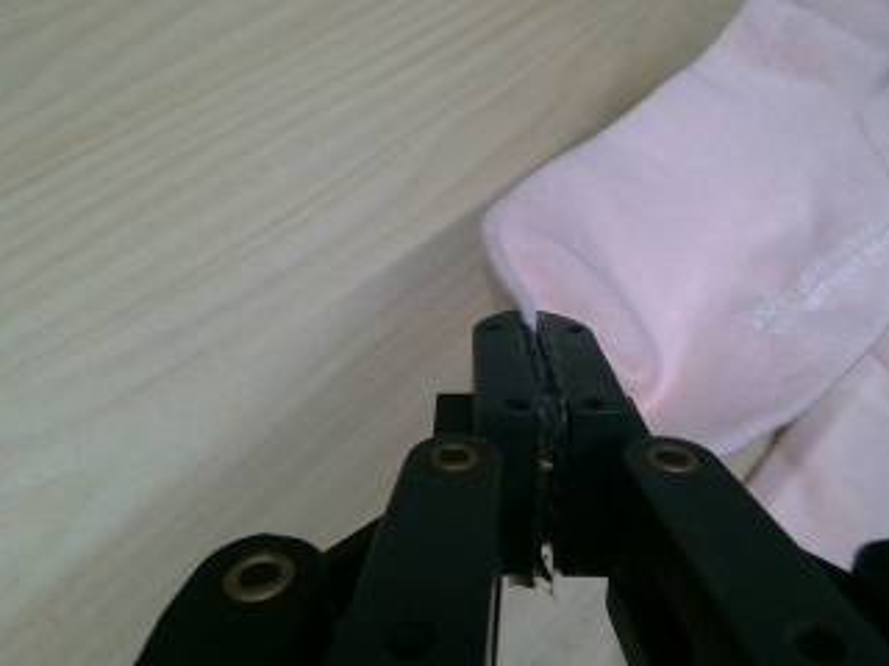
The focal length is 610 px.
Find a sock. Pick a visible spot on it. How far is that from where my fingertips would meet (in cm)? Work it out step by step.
Where the fingertips would meet: pixel (526, 373), depth ≈ 11.4 cm
Sock: pixel (723, 231), depth ≈ 14.0 cm
Forward = object depth - fingertip depth = 14.0 - 11.4 = 2.6 cm
Right of the fingertips ≈ 4.8 cm
Down from the fingertips ≈ -3.1 cm
Total distance = √(forward² + right² + down²) = √(2.6² + 4.8² + (-3.1)²) = 6.3 cm
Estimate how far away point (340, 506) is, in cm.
15.3
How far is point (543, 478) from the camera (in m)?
0.08
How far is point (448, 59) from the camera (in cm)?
21.9
